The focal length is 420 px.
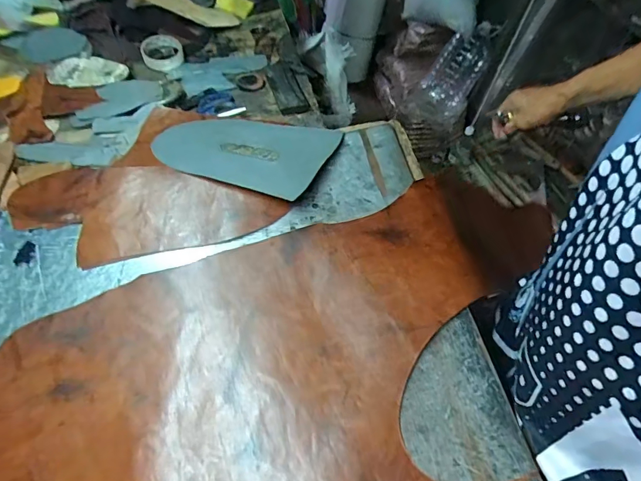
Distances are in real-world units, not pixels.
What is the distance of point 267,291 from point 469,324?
9.38 inches

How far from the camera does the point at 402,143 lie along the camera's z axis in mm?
642

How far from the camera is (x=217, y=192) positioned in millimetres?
606

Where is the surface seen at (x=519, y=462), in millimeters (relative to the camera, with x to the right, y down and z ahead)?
(185, 206, 387)

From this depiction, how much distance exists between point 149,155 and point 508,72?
61.99 inches

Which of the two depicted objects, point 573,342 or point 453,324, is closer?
point 573,342

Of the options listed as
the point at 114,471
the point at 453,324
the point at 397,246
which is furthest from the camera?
the point at 397,246

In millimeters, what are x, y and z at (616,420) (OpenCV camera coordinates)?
(204, 124, 287)

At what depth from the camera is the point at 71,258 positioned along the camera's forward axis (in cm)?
55.8

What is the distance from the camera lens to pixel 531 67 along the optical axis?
5.716 ft

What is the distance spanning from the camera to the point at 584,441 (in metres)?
0.33

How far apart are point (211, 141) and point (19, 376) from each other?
1.365 feet

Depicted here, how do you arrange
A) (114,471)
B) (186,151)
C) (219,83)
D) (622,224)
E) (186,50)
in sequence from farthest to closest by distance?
(186,50) > (219,83) > (186,151) > (114,471) > (622,224)

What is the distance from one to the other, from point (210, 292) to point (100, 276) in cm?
14.9

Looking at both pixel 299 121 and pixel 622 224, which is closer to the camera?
pixel 622 224

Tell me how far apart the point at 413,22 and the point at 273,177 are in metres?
1.68

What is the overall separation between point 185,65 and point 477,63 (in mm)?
1316

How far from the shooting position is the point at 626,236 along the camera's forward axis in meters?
0.24

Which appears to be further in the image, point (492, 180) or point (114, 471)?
point (492, 180)

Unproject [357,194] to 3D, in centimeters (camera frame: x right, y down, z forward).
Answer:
(5.3, -6.5, 59.2)

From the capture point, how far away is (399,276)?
49.8cm

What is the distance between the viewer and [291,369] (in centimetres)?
45.0

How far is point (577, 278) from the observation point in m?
0.29
